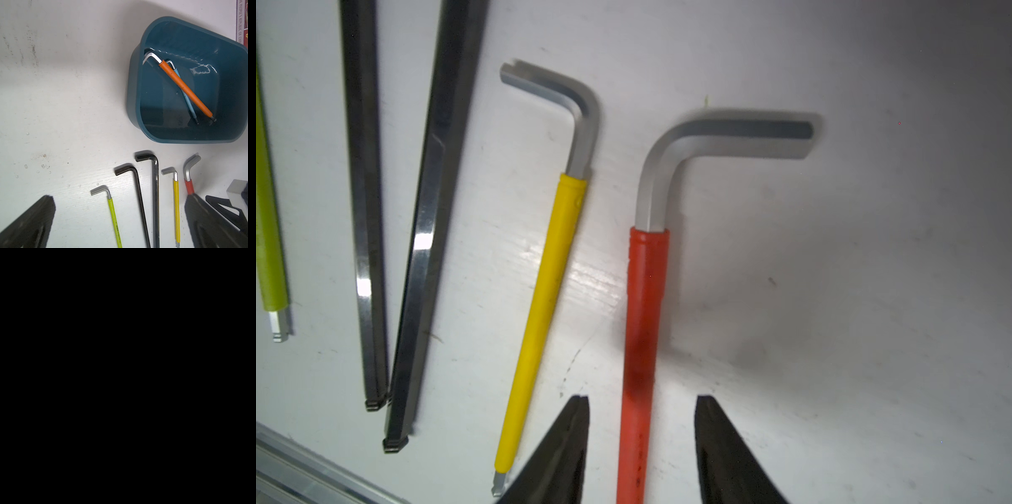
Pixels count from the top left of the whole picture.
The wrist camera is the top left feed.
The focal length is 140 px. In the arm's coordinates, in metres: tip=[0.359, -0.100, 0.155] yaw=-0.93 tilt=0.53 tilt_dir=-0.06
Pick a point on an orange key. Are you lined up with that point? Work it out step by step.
Orange key: pixel (185, 89)
Spot straight below the gripper: (90, 148)
Error right in the picture ~ 0.179 m
Error up in the picture ~ 0.096 m
Picture right, in the arm's axes = (cos(yaw), sin(yaw)) = (cos(-0.93), sin(-0.93)) = (0.598, -0.802)
Picture up, in the arm's axes = (-sin(yaw), cos(yaw)) = (0.802, 0.598)
Move = error right * picture right + error up * picture up = 0.179 * (0.598, -0.802) + 0.096 * (0.802, 0.598) = (0.184, -0.086) m
New position = tip + move = (0.359, -0.100) + (0.184, -0.086) = (0.543, -0.186) m
Distance to move = sqrt(0.184**2 + (-0.086)**2) = 0.203 m
Lined up (within 0.02 m)? 0.203 >= 0.02, so no
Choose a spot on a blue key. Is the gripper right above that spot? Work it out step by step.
Blue key: pixel (188, 101)
Spot straight below the gripper: (90, 148)
Error right in the picture ~ 0.200 m
Error up in the picture ~ 0.076 m
Picture right, in the arm's axes = (cos(yaw), sin(yaw)) = (cos(-0.93), sin(-0.93)) = (0.598, -0.802)
Picture up, in the arm's axes = (-sin(yaw), cos(yaw)) = (0.802, 0.598)
Move = error right * picture right + error up * picture up = 0.200 * (0.598, -0.802) + 0.076 * (0.802, 0.598) = (0.181, -0.115) m
New position = tip + move = (0.359, -0.100) + (0.181, -0.115) = (0.540, -0.215) m
Distance to move = sqrt(0.181**2 + (-0.115)**2) = 0.214 m
Lined up (within 0.02 m)? 0.214 >= 0.02, so no
